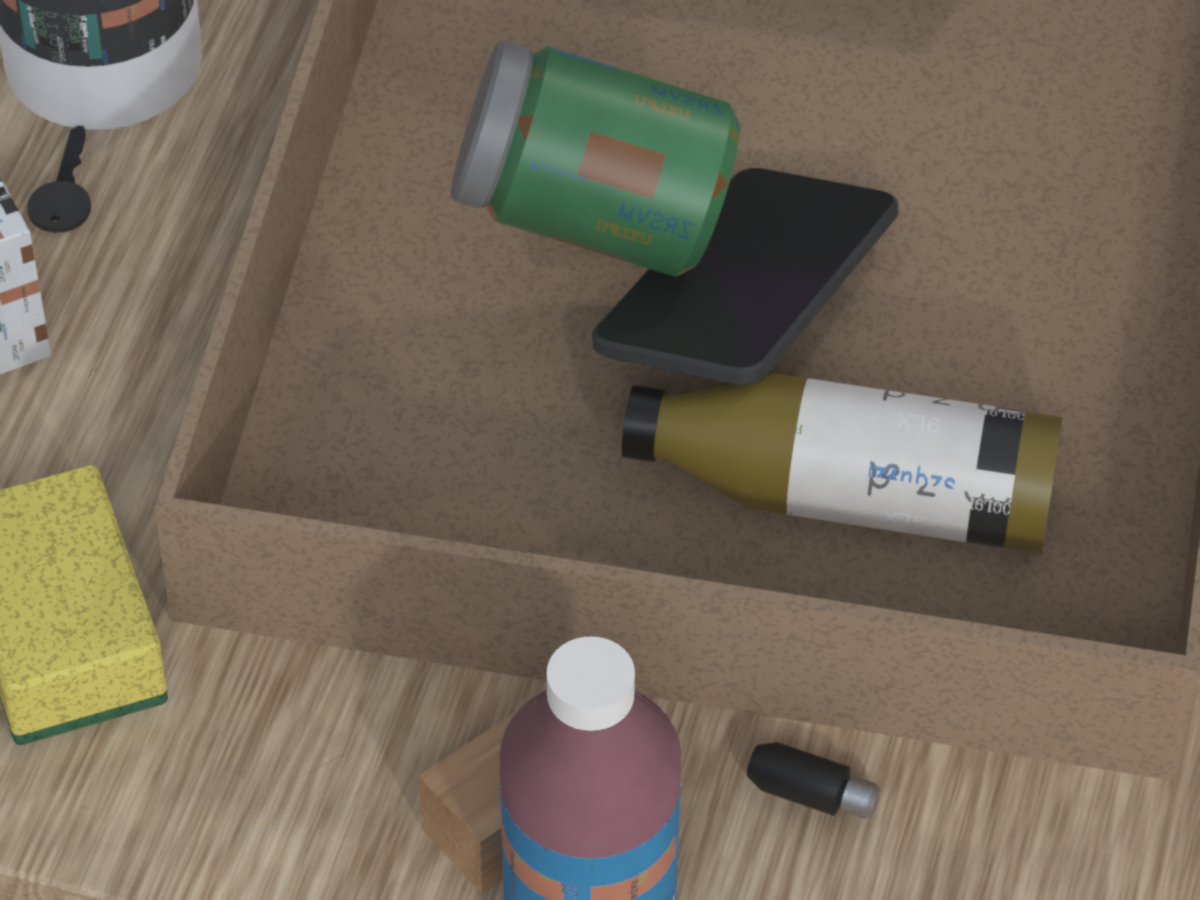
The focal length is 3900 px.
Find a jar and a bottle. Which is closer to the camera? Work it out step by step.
Jar: at (597, 157), depth ≈ 155.7 cm
Bottle: at (590, 785), depth ≈ 134.7 cm
Depths: 134.7 < 155.7
Answer: bottle
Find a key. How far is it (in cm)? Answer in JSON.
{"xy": [62, 193], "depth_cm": 168.6}
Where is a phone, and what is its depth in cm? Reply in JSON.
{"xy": [749, 278], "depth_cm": 160.7}
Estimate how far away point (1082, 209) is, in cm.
168.3
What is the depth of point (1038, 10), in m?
1.756
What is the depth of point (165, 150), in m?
1.706
